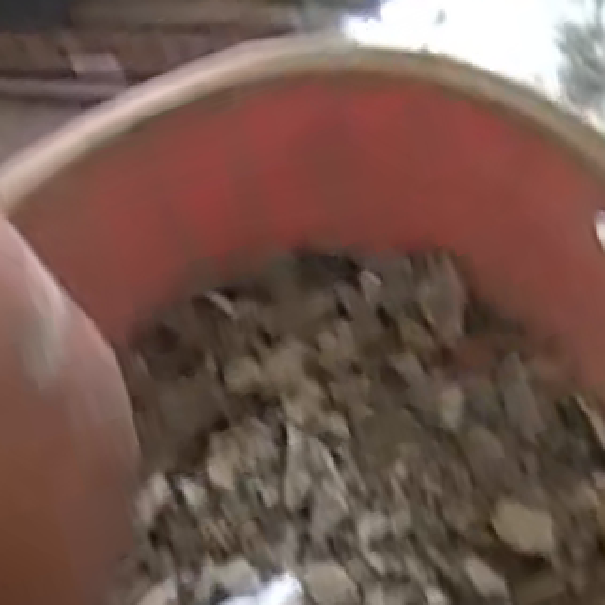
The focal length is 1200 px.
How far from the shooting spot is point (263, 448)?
0.616 meters

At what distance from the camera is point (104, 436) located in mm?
234

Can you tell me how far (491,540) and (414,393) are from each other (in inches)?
3.43

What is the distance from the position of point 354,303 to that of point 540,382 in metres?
0.112

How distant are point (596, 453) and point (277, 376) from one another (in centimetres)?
17.7

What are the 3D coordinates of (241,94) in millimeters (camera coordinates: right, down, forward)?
(-31, -107, 652)

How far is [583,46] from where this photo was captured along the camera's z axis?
97.2cm

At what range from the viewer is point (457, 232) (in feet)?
2.226

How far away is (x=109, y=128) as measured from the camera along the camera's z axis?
0.663 m

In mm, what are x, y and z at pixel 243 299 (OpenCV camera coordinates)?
(-34, -1, 707)

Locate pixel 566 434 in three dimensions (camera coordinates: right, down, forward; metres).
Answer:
(0.143, 0.071, 0.639)

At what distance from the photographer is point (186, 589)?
1.902 ft

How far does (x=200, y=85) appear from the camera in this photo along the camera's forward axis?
65.9 cm

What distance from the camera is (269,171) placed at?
0.674m

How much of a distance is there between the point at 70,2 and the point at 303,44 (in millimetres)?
297

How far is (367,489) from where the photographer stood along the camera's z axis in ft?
1.974

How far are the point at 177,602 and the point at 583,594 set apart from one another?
20.4 centimetres
